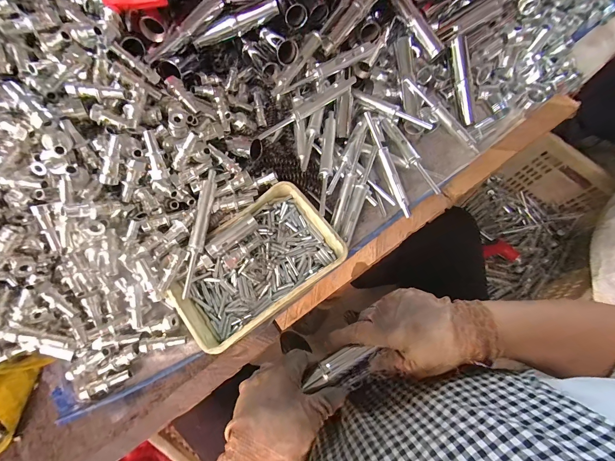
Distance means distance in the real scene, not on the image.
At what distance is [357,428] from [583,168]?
36.13 inches

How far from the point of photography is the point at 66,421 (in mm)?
306

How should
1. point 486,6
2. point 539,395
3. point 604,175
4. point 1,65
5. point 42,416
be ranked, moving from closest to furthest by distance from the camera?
point 539,395 < point 1,65 < point 42,416 < point 486,6 < point 604,175

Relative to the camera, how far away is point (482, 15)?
0.431 m

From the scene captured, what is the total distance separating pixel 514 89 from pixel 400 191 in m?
0.272

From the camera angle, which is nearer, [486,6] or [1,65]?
[1,65]

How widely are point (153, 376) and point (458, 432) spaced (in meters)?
0.323

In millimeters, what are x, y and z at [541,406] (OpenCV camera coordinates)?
(184, 140, 223)

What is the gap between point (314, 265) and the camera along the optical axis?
0.381 m

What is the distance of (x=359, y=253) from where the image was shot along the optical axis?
0.398m

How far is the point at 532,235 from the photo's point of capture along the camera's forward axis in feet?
2.848

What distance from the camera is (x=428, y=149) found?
1.466 ft

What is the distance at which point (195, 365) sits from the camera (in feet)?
1.127

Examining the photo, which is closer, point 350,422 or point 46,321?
point 350,422

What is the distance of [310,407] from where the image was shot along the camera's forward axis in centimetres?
27.0

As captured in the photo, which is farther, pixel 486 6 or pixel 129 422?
pixel 486 6

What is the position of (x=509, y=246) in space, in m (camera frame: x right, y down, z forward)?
(0.560, 0.047, 0.793)

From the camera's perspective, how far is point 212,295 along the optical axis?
1.183 feet

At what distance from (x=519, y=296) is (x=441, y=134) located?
0.631m

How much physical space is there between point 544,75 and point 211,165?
53.3cm

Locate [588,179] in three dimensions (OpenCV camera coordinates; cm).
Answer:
(76.9, -13.8, 78.4)

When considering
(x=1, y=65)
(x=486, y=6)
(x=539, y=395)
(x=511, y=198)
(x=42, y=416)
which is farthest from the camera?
(x=511, y=198)

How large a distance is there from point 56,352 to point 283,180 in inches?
13.07
